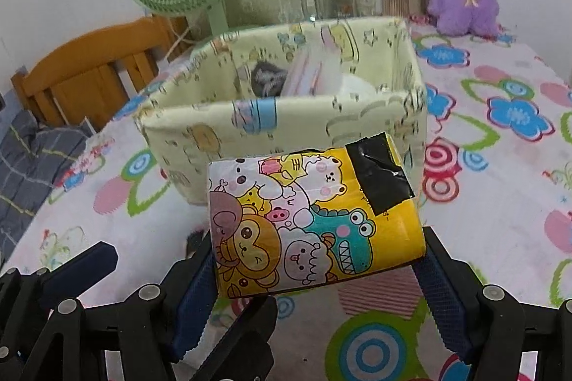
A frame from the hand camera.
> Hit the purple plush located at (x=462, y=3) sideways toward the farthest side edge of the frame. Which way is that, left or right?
left
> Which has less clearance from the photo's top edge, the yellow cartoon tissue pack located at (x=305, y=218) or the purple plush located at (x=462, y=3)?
the purple plush
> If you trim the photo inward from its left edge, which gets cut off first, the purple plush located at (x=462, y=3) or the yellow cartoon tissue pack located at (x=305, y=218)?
the yellow cartoon tissue pack
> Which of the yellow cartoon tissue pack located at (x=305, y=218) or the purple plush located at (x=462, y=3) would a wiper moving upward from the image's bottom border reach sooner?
the yellow cartoon tissue pack
